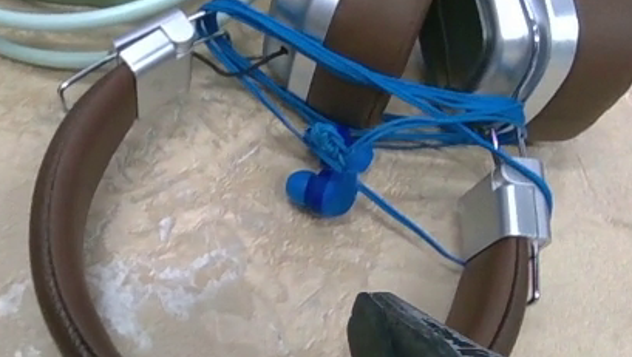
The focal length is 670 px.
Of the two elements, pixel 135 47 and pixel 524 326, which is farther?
pixel 524 326

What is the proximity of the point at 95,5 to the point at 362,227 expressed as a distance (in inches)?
5.05

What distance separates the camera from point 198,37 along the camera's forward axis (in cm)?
23.5

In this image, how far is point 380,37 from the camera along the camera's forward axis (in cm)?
20.7

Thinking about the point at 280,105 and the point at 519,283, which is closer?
the point at 519,283

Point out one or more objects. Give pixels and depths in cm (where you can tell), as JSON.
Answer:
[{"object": "brown headband", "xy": [67, 283], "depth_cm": 16.7}, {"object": "blue cord", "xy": [351, 136]}]

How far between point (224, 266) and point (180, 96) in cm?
7.2

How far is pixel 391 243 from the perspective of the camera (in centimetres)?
23.5

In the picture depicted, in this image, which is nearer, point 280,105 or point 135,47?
point 135,47

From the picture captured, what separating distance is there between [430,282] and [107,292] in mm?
107

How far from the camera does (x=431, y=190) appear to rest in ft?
0.824

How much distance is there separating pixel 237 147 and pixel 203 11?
0.050 metres

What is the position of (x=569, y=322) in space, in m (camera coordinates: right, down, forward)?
(0.082, 0.048, 0.235)

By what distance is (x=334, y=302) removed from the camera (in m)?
0.218

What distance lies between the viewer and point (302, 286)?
218 millimetres

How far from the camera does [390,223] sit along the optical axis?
239mm

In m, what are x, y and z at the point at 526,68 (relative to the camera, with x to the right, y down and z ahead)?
(0.064, -0.034, 0.222)

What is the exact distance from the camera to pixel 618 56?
22.1cm
